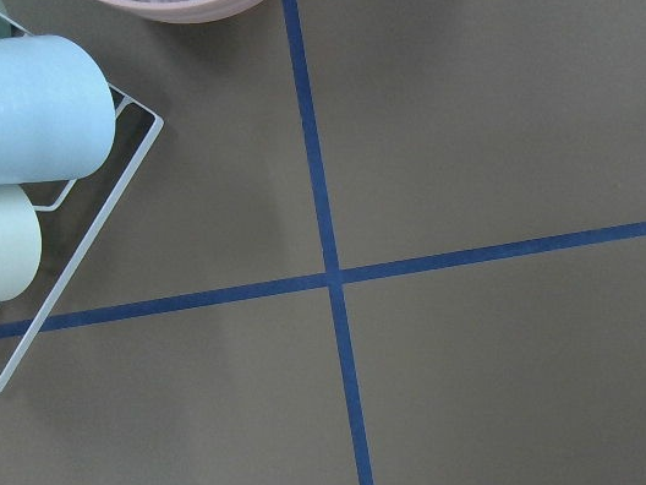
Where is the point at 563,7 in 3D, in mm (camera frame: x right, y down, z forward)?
(167, -162, 393)

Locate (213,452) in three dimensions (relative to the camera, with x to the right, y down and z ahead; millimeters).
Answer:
(-78, 150, 405)

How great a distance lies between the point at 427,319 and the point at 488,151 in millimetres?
125

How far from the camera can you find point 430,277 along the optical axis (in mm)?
399

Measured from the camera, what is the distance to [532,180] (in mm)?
396

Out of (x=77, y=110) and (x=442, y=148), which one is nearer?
(x=77, y=110)

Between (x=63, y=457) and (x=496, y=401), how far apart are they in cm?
31.2

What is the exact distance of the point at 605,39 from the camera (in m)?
0.393

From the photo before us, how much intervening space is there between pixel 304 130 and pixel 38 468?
0.305 m

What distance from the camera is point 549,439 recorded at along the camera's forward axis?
397 millimetres

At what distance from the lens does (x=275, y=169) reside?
401 mm

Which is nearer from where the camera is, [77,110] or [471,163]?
[77,110]

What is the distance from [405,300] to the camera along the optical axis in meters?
0.399

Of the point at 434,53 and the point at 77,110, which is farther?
the point at 434,53

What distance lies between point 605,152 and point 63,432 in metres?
0.431

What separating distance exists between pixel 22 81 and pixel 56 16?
0.158 meters

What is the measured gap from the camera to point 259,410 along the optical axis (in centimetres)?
40.3

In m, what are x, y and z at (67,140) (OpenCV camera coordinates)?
(-0.128, -0.051, 0.294)

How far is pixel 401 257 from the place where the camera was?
1.310 feet

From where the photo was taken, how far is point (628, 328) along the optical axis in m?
0.395

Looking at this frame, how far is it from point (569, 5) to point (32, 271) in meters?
0.382
